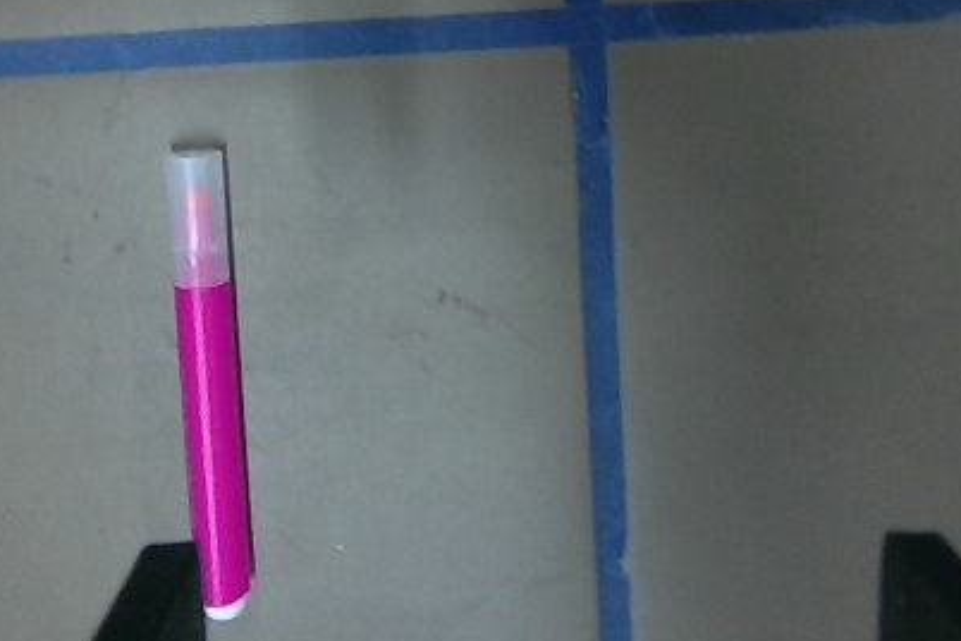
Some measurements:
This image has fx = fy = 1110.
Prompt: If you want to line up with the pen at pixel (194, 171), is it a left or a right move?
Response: left

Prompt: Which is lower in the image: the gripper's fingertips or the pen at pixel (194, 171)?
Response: the gripper's fingertips

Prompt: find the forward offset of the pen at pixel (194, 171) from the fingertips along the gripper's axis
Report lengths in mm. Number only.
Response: 145

